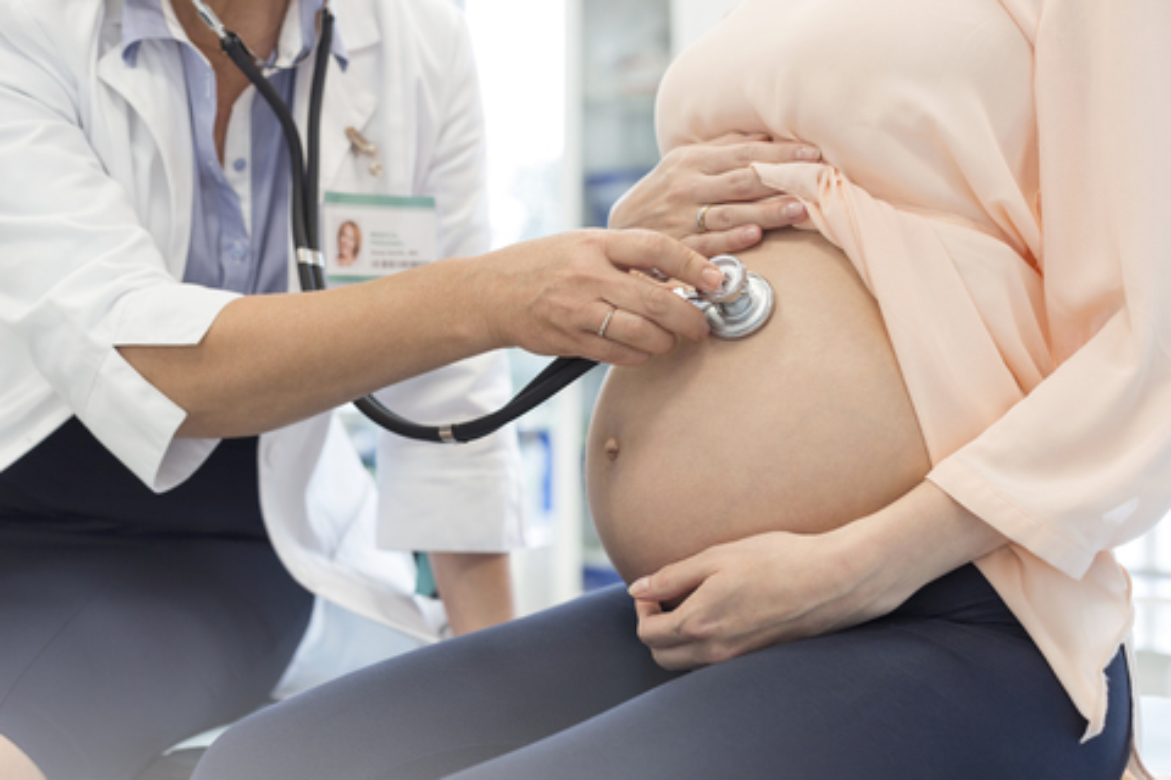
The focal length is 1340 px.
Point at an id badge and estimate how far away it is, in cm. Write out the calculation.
Pixel: (376, 235)
Edges: (323, 242), (435, 227)
Span in the image = √((435 - 323)² + (242 - 227)²) = 113 px
Real span ≈ 8.9 cm
Distance = focal length · real span / span in the image = 1340 · 8.9 / 113 = 105.5 cm
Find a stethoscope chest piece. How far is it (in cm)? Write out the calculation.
Pixel: (735, 301)
Edges: (679, 288), (772, 315)
Span in the image = √((772 - 679)² + (315 - 288)²) = 97 px
Real span ≈ 5.4 cm
Distance = focal length · real span / span in the image = 1340 · 5.4 / 97 = 74.6 cm
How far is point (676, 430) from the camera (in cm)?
75.6
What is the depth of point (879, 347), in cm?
72.4
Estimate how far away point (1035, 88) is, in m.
0.718
